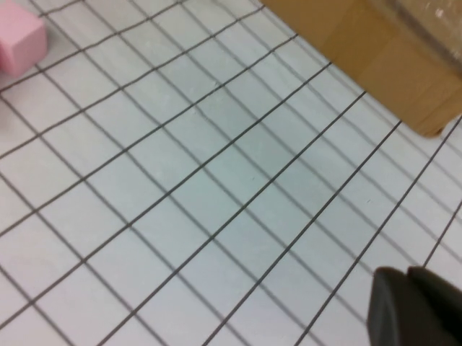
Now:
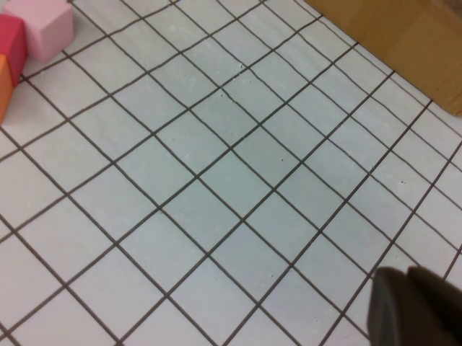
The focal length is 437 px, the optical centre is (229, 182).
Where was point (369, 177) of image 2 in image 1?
[337, 196]
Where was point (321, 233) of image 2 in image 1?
[288, 251]
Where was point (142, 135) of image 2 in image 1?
[113, 152]
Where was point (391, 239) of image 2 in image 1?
[356, 257]
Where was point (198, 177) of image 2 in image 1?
[169, 194]
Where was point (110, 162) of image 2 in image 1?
[79, 178]
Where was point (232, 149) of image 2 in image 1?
[203, 167]
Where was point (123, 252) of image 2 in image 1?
[90, 269]
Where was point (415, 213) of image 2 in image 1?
[381, 230]
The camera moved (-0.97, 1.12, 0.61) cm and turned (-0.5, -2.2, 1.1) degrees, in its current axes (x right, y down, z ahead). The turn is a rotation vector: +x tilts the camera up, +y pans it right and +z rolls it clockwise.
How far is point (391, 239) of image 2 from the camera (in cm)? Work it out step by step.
In image 1: (356, 257)
Lens distortion: small
Without the rotation = (356, 257) rotated by (0.5, 2.2, -1.1) degrees = (376, 251)
Parallax in x = 376 - 391 = -15 px
Pixels from centre = 376 - 229 = 147 px
Depth = (focal length × move right - pixels from centre × move ahead) / parallax = (437 × (-0.97) - 147 × 0.61) / (-15) = (-423.89 - 89.67) / (-15) = -513.56 / (-15) = 34.2 cm
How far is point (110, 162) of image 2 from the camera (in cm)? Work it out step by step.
In image 1: (79, 178)
Lens distortion: small
Without the rotation = (79, 178) rotated by (0.5, 2.2, -1.1) degrees = (97, 177)
Parallax in y = 177 - 162 = 15 px
Pixels from centre = 177 - 182 = -5 px
Depth = (focal length × move down - pixels from centre × move ahead) / parallax = (437 × 1.12 - (-5) × 0.61) / 15 = (489.44 - (-3.05)) / 15 = 492.49 / 15 = 32.8 cm
